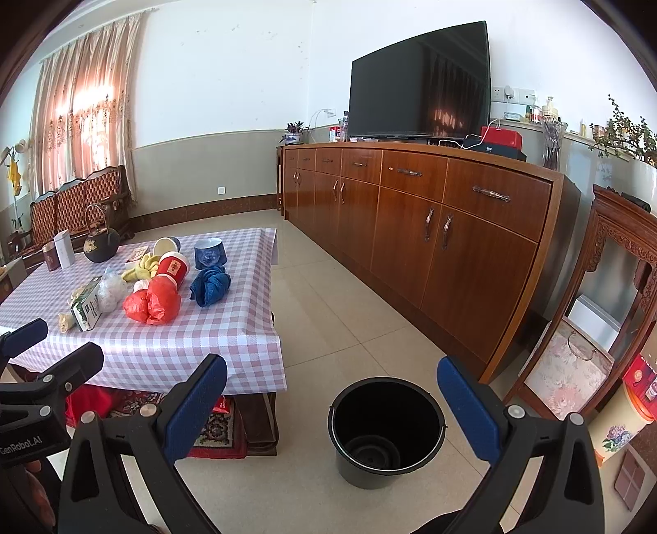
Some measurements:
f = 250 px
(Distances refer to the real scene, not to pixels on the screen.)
Q1. Please compute the straight-line distance between the spot at pixel [223, 104] and the spot at pixel [138, 146].
A1. 1.06 m.

Q2. Is the spot at pixel [159, 274] located more distant from the camera compared to the spot at pixel [140, 126]? Reply YES or NO.
A2. NO.

Q3. How far off is the spot at pixel [159, 274] from the spot at pixel [164, 388]?
A3. 0.21 m.

Q4. From the camera, how far is the spot at pixel [223, 104]?
A4. 2.08 m.

